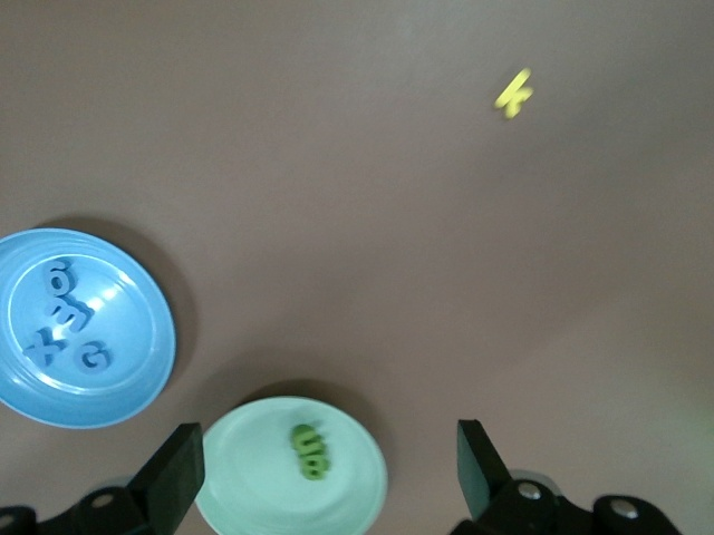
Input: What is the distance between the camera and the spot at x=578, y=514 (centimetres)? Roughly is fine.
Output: It's roughly 10 centimetres from the lens.
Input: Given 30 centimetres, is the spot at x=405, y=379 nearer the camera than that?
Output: No
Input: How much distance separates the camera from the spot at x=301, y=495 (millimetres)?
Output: I'd estimate 467 millimetres.
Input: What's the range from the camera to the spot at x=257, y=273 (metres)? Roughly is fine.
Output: Somewhere near 0.41 metres.
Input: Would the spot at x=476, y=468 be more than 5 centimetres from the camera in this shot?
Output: Yes
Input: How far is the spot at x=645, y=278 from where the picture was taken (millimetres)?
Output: Close to 421 millimetres.
